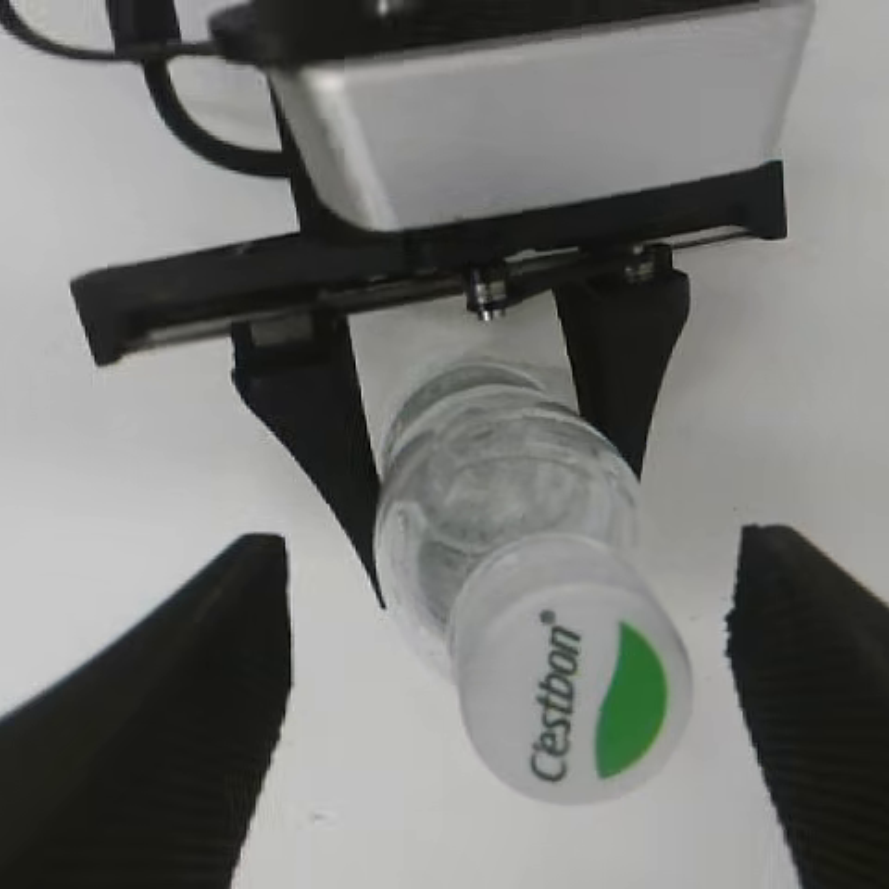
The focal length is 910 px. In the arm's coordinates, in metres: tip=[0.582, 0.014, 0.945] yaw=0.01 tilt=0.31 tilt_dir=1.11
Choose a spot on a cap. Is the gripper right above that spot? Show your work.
Cap: at (582, 691)
Going straight down, the gripper lands at: (517, 600)
Offset right in the picture: about 0.008 m
Offset up in the picture: about -0.012 m
Picture right, in the arm's axes = (cos(yaw), sin(yaw)) = (cos(0.01), sin(0.01)) = (1.000, 0.010)
Picture up, in the arm's axes = (-sin(yaw), cos(yaw)) = (-0.010, 1.000)
Move = offset right * picture right + offset up * picture up = 0.008 * (1.000, 0.010) + (-0.012) * (-0.010, 1.000) = (0.008, -0.012) m
Target = tip + move = (0.582, 0.014) + (0.008, -0.012) = (0.590, 0.002) m
Distance to move = sqrt(0.008^2 + (-0.012)^2) = 0.014 m
Lined up (within 0.02 m)? 0.014 < 0.02, so yes
